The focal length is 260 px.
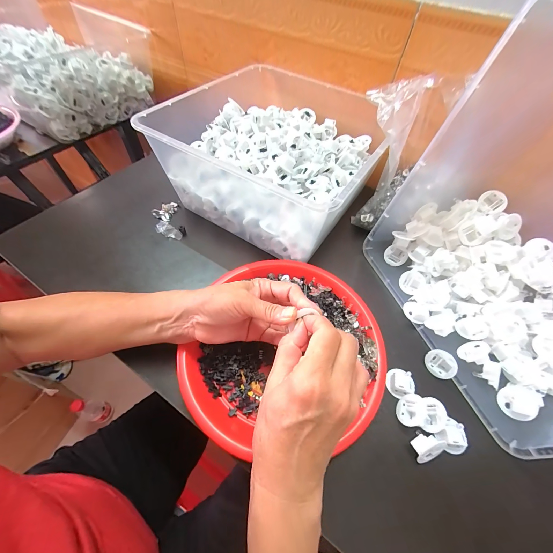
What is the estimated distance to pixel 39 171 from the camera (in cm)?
114.6

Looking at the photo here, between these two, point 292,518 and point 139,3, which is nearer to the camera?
point 292,518

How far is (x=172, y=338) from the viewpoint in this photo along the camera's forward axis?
0.893 ft

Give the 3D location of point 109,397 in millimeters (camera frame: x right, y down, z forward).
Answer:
(-619, 448, 950)

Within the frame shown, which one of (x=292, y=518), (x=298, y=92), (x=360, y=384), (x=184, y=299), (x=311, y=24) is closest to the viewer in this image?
(x=292, y=518)

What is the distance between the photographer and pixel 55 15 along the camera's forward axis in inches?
23.79

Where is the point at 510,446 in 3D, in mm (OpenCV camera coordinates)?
(238, 173, 261)

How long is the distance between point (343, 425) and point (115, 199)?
48.0 centimetres

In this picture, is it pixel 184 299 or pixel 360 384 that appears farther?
pixel 184 299

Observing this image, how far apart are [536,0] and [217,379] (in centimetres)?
43.1

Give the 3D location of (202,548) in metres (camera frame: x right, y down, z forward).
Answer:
(-0.085, 0.310, 0.292)

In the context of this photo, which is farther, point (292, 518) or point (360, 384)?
point (360, 384)

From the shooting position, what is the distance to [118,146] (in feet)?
3.203

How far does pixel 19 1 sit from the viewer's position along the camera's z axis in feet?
1.966

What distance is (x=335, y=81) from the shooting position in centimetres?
44.1

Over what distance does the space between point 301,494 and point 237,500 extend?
0.572 feet

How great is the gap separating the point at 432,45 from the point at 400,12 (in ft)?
0.199

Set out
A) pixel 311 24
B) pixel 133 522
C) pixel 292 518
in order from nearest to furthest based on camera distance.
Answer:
pixel 292 518
pixel 133 522
pixel 311 24

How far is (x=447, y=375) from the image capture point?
0.979 ft

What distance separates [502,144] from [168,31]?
1.890 ft

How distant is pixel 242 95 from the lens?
0.479 metres

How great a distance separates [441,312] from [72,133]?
28.96 inches

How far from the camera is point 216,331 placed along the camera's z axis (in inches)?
10.42
